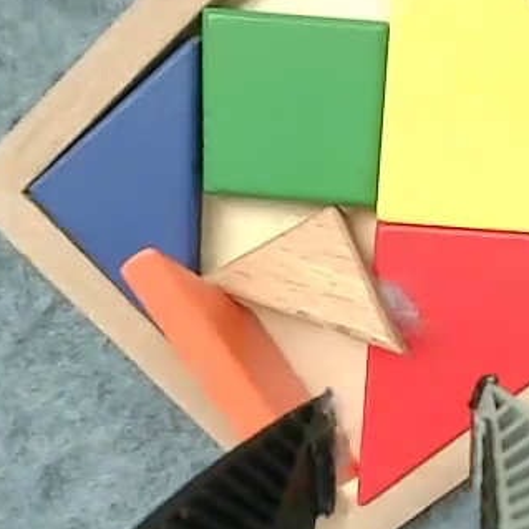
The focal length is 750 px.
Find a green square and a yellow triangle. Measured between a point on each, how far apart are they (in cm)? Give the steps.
Green square: pixel (296, 106), depth ≈ 14.7 cm
Yellow triangle: pixel (509, 93), depth ≈ 14.6 cm
Difference in the image plane ≈ 4.2 cm
Depth difference = 14.7 − 14.6 = 0.1 cm
Total distance = √(difference in the image plane² + depth difference²) = √(4.2² + 0.1²) = 4.2 cm
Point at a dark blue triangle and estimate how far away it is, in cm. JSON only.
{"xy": [130, 183], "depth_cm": 15.4}
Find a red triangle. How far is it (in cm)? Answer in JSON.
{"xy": [493, 315], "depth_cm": 16.0}
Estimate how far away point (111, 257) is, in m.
0.159
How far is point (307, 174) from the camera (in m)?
0.151
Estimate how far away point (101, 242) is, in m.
0.158
